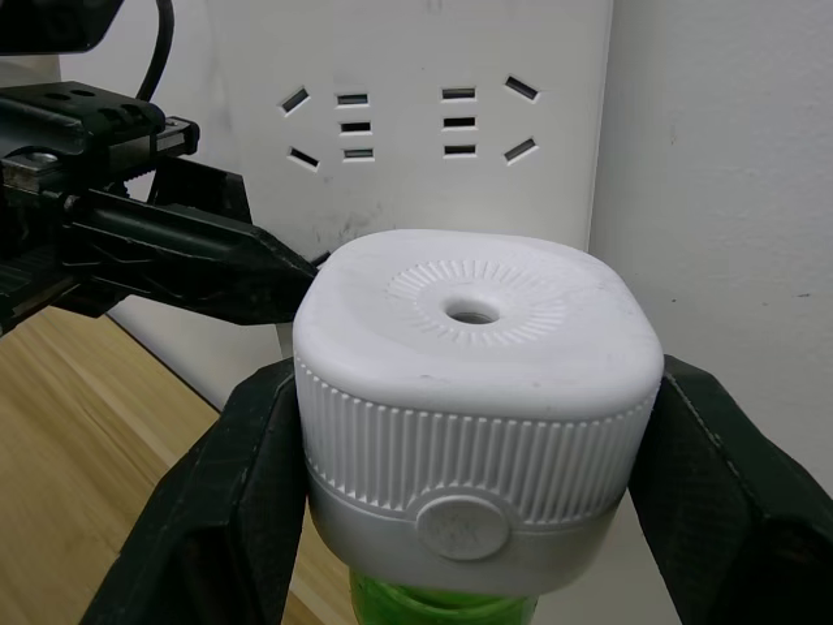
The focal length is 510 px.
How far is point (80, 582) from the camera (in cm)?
30.8
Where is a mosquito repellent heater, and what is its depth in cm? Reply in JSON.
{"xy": [475, 378], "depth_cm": 6.6}
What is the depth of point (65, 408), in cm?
41.7
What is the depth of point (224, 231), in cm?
12.8
